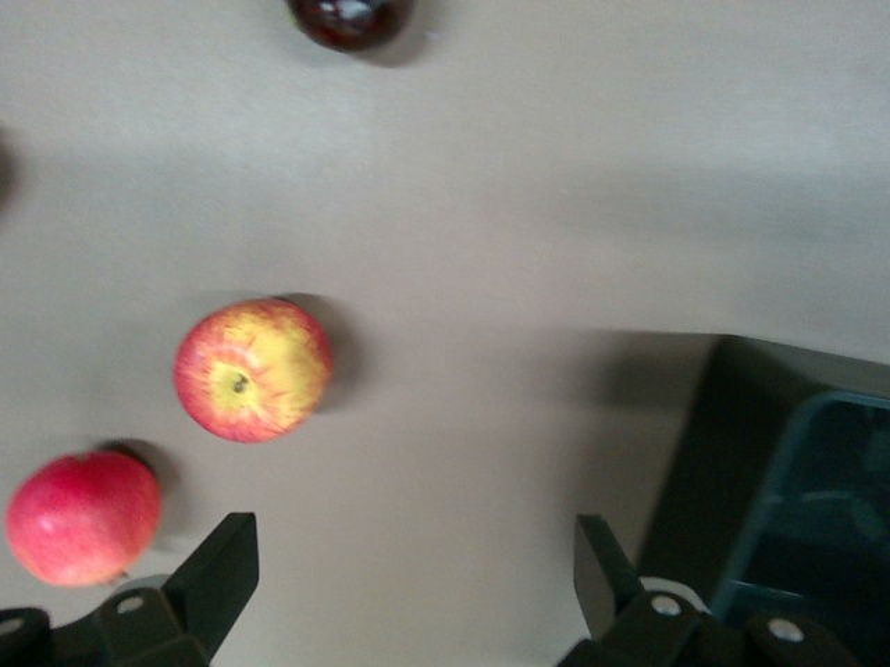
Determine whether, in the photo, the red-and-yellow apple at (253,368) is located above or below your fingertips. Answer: Above.
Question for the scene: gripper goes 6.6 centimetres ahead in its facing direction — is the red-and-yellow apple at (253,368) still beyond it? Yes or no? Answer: Yes.
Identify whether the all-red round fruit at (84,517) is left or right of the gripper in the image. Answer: left
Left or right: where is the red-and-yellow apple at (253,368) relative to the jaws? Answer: left
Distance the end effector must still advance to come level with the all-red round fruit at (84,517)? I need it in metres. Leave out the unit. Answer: 0.131
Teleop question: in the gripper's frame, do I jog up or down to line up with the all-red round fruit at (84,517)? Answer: down
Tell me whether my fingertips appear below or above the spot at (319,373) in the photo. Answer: Below.
